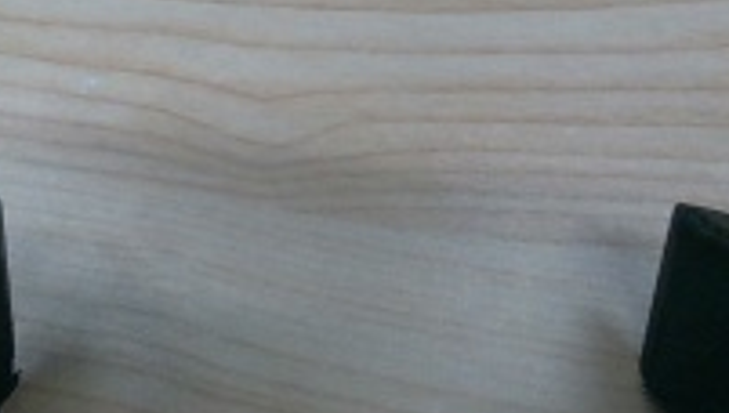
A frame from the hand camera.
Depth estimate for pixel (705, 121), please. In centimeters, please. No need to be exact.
13 centimeters.
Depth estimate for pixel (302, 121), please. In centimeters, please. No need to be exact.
12 centimeters.
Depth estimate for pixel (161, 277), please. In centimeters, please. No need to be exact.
11 centimeters.
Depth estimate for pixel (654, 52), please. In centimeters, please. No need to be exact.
13 centimeters.
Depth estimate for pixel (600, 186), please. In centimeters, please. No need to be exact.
12 centimeters.
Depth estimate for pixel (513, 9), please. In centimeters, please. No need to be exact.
13 centimeters.
